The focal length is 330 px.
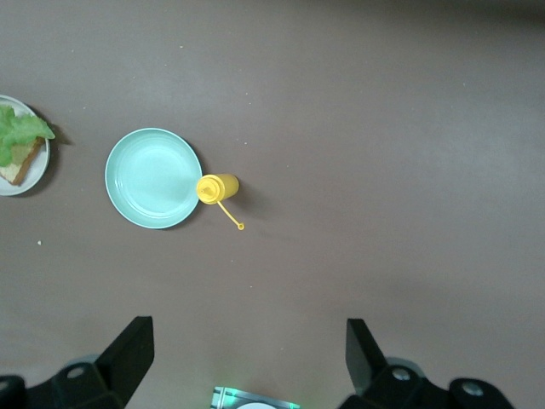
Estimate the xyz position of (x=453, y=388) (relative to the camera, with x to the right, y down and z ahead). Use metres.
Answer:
(0.053, 0.054, 0.097)

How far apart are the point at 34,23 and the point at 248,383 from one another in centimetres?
86.7

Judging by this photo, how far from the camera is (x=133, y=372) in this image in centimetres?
12.8

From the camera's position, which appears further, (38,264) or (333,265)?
(38,264)

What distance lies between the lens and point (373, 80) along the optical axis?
0.622 metres

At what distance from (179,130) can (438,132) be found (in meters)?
0.506

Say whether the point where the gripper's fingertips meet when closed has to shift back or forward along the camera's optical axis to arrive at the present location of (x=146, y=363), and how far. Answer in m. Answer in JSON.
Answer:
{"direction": "back", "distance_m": 0.020}

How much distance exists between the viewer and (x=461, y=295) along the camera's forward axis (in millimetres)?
659

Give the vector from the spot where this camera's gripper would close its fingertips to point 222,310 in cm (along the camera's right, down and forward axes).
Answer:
(-10.0, 16.3, 53.7)

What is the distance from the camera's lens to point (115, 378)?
4.52 inches

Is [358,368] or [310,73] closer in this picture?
[358,368]

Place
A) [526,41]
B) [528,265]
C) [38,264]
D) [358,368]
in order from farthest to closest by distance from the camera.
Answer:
1. [38,264]
2. [528,265]
3. [526,41]
4. [358,368]

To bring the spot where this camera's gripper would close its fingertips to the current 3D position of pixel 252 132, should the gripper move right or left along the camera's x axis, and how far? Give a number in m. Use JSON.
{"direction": "left", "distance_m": 0.033}

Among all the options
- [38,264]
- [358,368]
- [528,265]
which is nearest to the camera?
[358,368]

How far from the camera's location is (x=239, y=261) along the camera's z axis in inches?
26.91

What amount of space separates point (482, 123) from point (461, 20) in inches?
7.59

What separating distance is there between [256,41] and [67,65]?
38.7 cm

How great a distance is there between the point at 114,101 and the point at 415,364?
82.3cm

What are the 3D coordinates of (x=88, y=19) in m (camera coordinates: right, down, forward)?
(-0.368, -0.369, 0.646)

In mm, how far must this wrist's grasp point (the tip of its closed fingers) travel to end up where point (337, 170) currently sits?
516

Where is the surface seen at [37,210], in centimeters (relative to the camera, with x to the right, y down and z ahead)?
(-50.9, 1.1, 70.2)

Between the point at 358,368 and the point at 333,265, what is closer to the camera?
the point at 358,368

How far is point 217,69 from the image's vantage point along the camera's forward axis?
640 mm

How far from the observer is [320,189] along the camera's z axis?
0.652 metres

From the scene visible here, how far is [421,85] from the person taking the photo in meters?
0.617

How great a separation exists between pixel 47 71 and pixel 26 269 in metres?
0.427

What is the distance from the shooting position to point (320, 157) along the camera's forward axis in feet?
2.115
